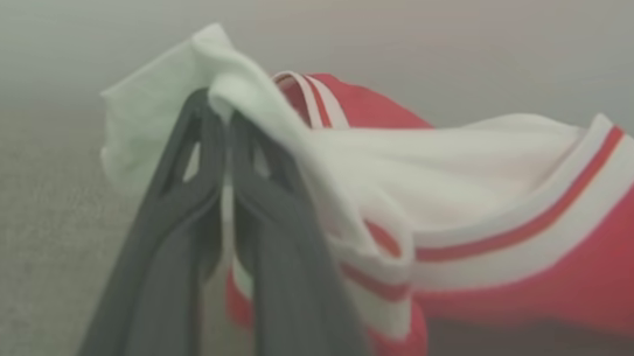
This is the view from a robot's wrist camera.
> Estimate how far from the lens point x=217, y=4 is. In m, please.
0.381 m
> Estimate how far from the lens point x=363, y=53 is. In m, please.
0.422 m
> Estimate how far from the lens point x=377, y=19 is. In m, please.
0.406 m
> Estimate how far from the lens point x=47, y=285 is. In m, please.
0.203 m
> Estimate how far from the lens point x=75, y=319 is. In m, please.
0.197 m
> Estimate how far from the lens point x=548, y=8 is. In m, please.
0.420 m
